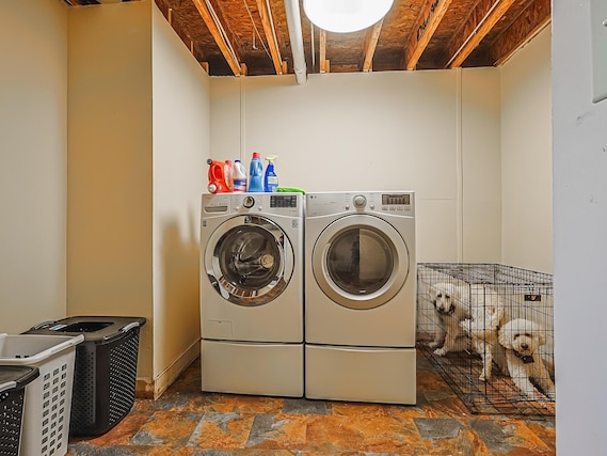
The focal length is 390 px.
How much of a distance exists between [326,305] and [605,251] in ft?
6.08

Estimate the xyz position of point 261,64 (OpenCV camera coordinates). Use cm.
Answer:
(-37, -147, 348)

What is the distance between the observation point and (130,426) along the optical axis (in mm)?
1844

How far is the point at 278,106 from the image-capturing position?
327cm

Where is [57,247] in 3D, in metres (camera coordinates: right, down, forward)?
(-1.34, 0.10, 2.09)

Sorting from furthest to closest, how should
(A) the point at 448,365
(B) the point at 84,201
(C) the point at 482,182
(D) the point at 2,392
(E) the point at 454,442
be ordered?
(C) the point at 482,182 → (A) the point at 448,365 → (B) the point at 84,201 → (E) the point at 454,442 → (D) the point at 2,392

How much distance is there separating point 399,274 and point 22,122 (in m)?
2.04

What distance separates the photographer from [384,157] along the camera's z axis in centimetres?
321

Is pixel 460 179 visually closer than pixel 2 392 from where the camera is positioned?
No

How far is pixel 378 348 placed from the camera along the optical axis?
2145 mm

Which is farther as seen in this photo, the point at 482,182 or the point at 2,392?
the point at 482,182

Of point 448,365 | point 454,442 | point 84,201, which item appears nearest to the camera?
point 454,442

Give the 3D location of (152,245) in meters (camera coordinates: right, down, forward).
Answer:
(-0.84, 0.09, 2.15)

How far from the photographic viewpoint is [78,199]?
2.18m

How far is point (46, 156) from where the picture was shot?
2.01 metres

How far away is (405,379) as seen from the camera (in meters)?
2.10

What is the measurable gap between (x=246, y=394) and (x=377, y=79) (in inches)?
101

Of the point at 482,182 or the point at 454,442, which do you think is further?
the point at 482,182

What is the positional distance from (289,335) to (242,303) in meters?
0.33

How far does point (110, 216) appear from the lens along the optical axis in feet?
7.12

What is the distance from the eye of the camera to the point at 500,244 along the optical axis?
3155 millimetres

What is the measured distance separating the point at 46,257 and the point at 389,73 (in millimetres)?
2786

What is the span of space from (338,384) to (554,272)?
1.85 meters
